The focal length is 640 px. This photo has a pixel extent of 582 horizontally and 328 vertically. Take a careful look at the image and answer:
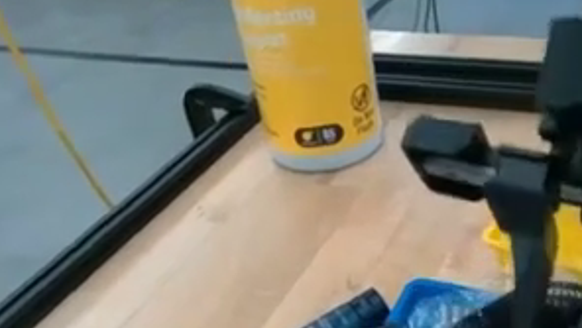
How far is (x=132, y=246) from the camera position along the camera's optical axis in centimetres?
53.9

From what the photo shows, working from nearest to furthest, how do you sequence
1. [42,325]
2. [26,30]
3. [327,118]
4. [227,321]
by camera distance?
1. [227,321]
2. [42,325]
3. [327,118]
4. [26,30]

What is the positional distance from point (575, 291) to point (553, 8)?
3.02 meters

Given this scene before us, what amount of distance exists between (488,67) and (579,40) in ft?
1.49

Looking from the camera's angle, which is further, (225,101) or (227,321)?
(225,101)

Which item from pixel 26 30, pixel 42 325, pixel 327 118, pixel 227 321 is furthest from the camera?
pixel 26 30

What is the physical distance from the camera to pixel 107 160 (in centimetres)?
270.2

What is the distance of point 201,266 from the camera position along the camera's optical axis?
19.52 inches

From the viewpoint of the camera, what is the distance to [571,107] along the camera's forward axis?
0.21 metres

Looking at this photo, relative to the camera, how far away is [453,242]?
1.482ft

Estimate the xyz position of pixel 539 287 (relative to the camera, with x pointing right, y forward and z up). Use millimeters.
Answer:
(105, 254, -52)

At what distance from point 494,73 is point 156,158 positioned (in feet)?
6.92

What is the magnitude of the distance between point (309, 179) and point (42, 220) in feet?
6.58

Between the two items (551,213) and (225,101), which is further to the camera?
(225,101)

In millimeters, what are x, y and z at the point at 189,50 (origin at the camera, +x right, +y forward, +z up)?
(-511, 3644, 595)

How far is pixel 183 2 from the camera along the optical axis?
174.03 inches

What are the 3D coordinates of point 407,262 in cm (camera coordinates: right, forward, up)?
(8.3, 44.6, -7.0)

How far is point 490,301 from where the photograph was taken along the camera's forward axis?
0.31m

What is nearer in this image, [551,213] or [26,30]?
[551,213]

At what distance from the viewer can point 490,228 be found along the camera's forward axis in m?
0.36

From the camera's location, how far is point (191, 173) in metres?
0.61

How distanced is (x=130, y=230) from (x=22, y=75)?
3433 mm

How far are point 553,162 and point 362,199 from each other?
273mm
